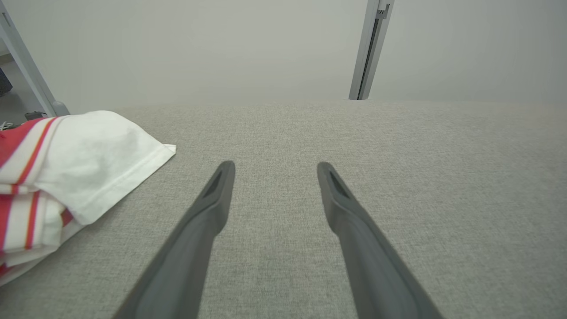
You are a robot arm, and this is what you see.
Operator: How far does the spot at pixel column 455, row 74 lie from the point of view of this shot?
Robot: about 25.8 inches
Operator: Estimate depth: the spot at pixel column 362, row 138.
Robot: about 10.9 inches
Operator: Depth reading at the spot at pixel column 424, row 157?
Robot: about 9.6 inches
